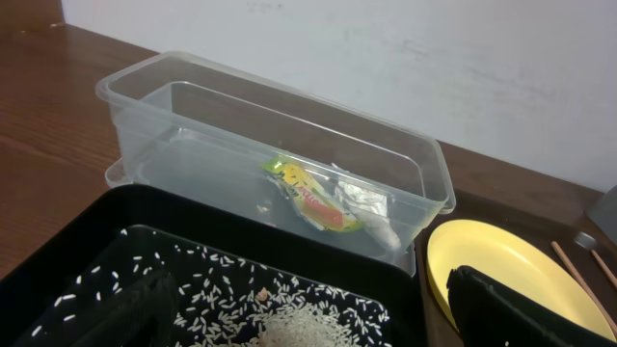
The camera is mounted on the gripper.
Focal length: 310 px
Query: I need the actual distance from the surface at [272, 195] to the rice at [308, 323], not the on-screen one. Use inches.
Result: My estimate is 4.4 inches.
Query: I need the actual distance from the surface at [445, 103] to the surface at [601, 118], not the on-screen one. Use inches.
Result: My estimate is 10.5 inches.
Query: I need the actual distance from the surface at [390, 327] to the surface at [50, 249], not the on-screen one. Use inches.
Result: My estimate is 10.2 inches.
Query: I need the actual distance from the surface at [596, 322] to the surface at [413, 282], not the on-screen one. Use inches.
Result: My estimate is 8.4 inches.
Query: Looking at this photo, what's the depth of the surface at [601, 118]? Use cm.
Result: The camera is 54.7 centimeters from the surface at [601, 118].
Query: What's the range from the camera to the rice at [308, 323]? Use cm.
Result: 24.9 centimeters.
